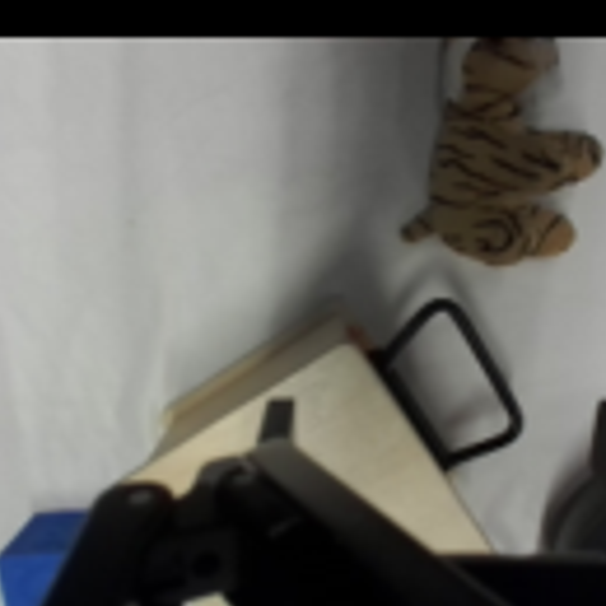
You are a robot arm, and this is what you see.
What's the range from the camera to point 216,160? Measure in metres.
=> 0.367
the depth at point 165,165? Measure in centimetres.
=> 37.0
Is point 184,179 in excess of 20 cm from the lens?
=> yes
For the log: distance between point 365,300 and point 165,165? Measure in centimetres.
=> 15.5
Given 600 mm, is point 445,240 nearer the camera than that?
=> yes
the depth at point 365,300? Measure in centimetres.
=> 37.7
